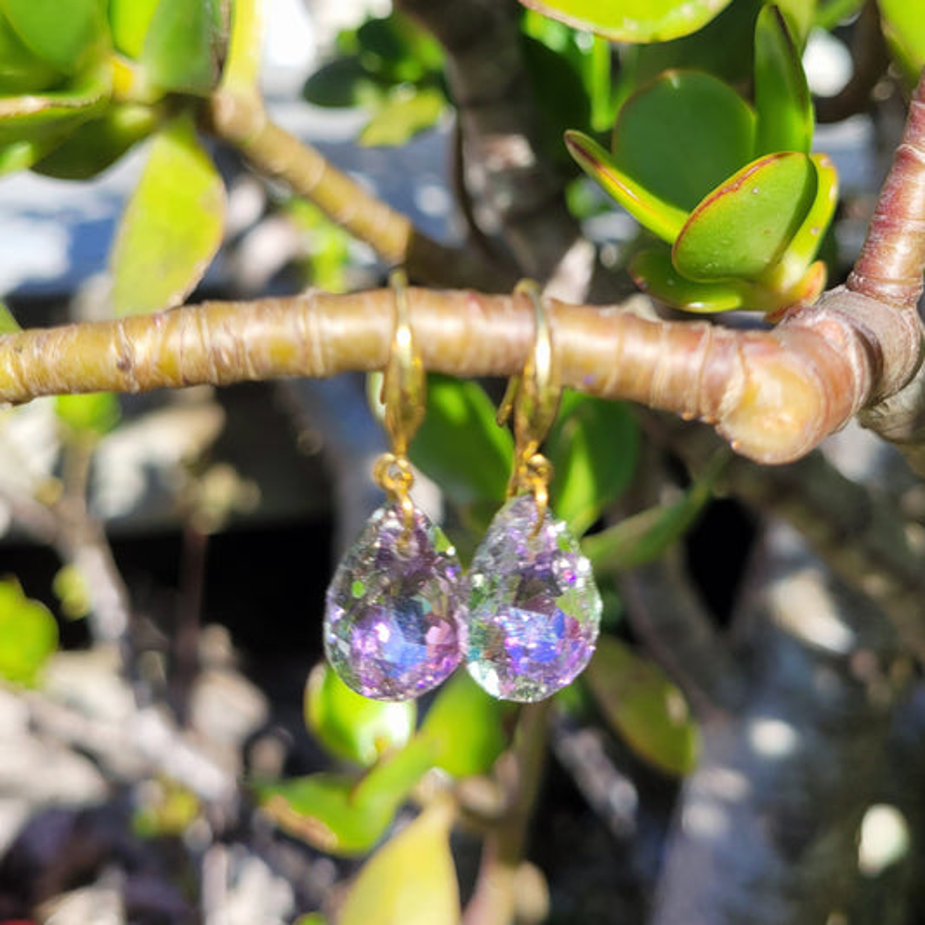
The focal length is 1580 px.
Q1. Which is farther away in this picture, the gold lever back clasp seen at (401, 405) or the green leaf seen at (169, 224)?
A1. The green leaf.

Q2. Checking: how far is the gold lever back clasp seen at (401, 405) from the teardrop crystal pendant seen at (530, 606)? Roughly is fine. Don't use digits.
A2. One inch.

